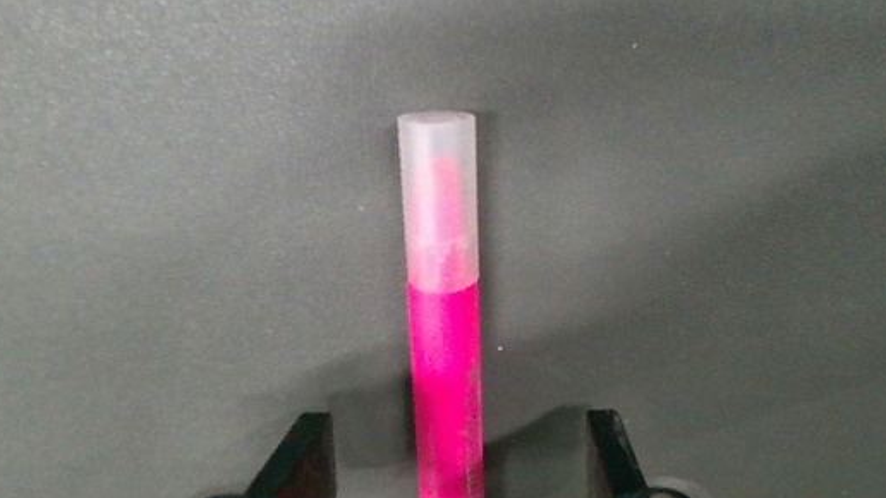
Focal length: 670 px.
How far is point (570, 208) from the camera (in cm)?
14.8
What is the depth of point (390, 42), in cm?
13.6
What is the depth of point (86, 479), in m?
0.164
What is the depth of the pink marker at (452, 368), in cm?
15.1
